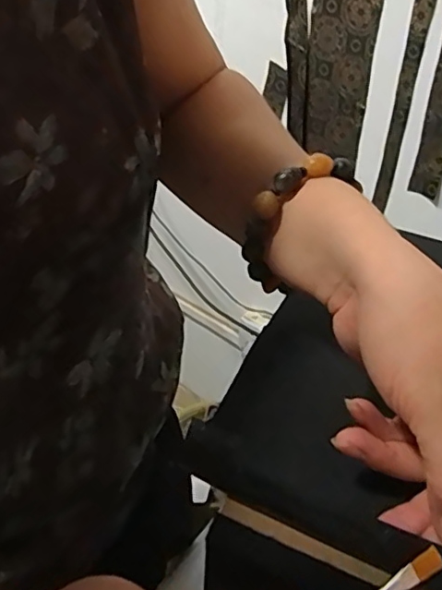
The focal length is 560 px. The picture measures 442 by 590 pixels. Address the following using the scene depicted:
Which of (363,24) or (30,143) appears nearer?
(30,143)

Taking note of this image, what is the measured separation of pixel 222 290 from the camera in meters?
1.030

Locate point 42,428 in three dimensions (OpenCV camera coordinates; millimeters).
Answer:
(-89, 67, 296)

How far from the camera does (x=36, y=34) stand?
0.210 meters

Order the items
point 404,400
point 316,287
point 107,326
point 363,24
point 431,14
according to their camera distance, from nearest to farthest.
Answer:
point 404,400 → point 316,287 → point 107,326 → point 431,14 → point 363,24

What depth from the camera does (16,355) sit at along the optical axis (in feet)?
0.872

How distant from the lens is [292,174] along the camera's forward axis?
0.282 metres

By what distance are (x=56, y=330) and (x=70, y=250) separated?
4.5cm

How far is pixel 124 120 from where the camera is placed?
259 millimetres

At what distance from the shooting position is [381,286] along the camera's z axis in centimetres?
22.8

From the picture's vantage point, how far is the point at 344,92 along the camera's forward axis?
834mm

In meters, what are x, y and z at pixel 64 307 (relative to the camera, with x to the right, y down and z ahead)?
(-0.075, 0.005, 0.274)

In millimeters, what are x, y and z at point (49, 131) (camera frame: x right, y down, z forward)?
(-70, -67, 227)

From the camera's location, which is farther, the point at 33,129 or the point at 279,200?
the point at 279,200

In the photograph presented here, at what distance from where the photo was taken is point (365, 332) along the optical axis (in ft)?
0.761

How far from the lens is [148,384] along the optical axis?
412mm

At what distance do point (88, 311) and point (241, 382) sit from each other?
88mm

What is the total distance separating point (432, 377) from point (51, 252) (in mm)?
167

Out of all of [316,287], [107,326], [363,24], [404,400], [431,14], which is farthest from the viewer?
[363,24]

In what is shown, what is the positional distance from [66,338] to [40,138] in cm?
10.6

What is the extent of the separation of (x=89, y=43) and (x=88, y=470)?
0.228 m

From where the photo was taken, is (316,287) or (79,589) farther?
(316,287)

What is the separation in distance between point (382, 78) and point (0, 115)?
2.331 feet
